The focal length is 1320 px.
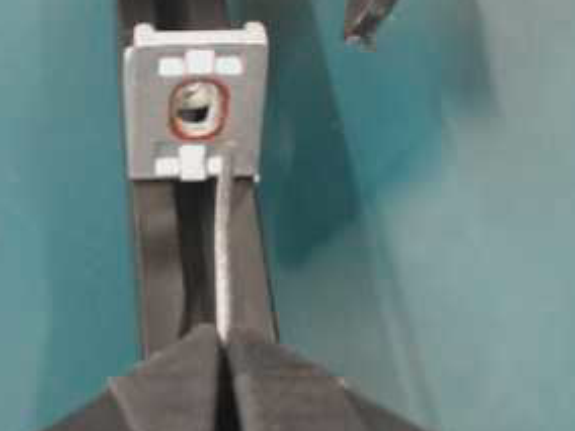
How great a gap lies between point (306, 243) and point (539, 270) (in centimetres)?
4.4

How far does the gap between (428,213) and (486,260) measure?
0.015 meters

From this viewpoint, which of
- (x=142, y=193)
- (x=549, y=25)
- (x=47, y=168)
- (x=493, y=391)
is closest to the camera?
(x=142, y=193)

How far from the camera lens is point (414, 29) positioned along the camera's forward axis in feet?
0.983

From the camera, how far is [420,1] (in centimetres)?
30.7

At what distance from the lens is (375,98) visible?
0.282 m

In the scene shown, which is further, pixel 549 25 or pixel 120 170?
pixel 549 25

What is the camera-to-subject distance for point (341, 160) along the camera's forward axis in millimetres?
268

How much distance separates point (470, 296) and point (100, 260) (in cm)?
6.9

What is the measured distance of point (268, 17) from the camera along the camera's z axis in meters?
0.298

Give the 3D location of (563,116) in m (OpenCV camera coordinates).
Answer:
(0.058, -0.021, 0.284)

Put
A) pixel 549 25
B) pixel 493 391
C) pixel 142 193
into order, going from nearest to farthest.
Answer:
pixel 142 193 → pixel 493 391 → pixel 549 25

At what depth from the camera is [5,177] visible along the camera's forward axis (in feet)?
0.836

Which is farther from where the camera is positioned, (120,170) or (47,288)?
(120,170)

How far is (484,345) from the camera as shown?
238 millimetres

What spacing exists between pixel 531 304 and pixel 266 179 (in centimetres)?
5.7

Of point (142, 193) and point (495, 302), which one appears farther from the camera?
point (495, 302)

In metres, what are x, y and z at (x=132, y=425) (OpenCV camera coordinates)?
(-0.014, 0.019, 0.115)

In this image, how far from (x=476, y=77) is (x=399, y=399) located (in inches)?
3.56

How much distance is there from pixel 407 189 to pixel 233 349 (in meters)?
0.125

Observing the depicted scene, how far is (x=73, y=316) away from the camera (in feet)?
0.763

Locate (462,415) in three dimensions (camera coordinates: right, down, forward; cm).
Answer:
(3.0, 3.4, 22.6)

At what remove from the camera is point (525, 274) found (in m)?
0.251
